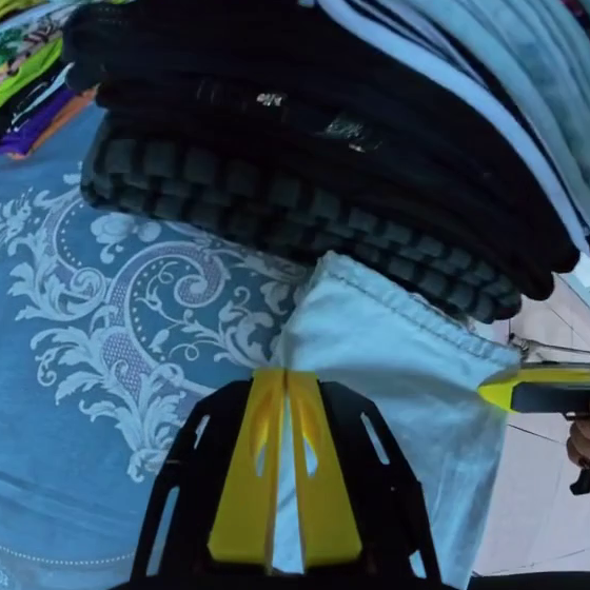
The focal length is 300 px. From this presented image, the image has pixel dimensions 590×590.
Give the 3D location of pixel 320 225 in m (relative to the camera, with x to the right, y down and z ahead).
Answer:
(0.019, -0.051, 0.221)

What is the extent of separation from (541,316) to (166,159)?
1.83 metres

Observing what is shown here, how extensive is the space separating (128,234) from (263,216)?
127 mm

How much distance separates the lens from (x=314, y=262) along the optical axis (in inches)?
10.02

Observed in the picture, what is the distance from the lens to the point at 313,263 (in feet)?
0.84

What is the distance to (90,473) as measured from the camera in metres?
0.17

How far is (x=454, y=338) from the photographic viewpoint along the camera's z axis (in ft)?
0.77

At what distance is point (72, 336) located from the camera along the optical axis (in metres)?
0.20

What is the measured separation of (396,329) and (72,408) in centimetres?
27.0

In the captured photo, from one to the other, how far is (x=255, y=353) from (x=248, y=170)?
13.5 centimetres

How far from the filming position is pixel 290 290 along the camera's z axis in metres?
0.26

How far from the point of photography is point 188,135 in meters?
0.18

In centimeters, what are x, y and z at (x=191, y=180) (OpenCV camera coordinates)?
(-6.9, -8.2, 19.7)

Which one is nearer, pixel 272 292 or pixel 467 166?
pixel 467 166

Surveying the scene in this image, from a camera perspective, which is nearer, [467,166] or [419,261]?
[467,166]

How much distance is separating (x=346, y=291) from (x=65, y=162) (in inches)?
12.74

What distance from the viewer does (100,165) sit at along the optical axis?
0.580 feet

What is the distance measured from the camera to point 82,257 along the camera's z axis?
22.8 centimetres

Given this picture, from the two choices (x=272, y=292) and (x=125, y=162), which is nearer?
(x=125, y=162)

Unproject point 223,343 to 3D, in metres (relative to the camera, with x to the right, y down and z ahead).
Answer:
(-0.056, 0.037, 0.227)

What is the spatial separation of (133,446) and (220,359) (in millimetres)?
97
